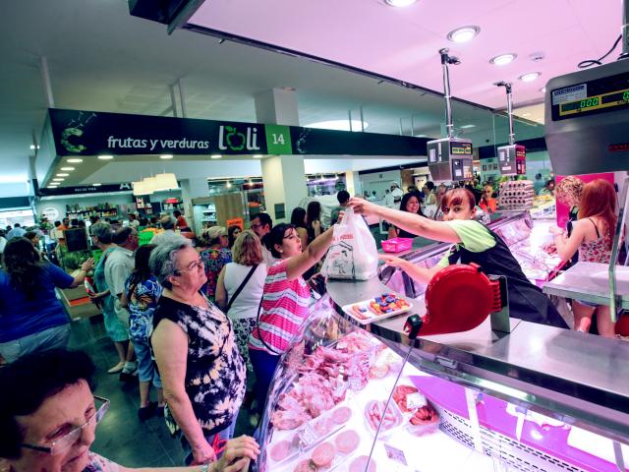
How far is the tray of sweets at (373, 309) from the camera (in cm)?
135.4
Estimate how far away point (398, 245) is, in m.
3.002
